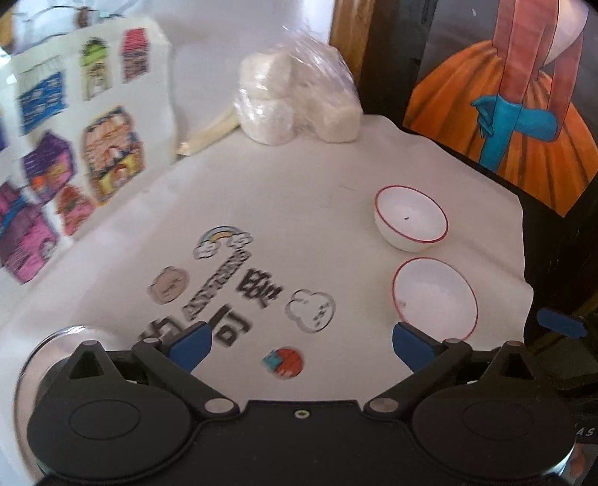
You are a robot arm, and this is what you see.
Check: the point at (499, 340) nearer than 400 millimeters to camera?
yes
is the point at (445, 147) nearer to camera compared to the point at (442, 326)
no
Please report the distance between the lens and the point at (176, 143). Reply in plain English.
It's 346 millimeters away.
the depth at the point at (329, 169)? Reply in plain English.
Estimated at 380 millimeters.
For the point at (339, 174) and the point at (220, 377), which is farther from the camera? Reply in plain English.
The point at (339, 174) is the more distant one.
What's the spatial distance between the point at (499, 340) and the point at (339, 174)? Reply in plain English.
That's roughly 289 millimeters.
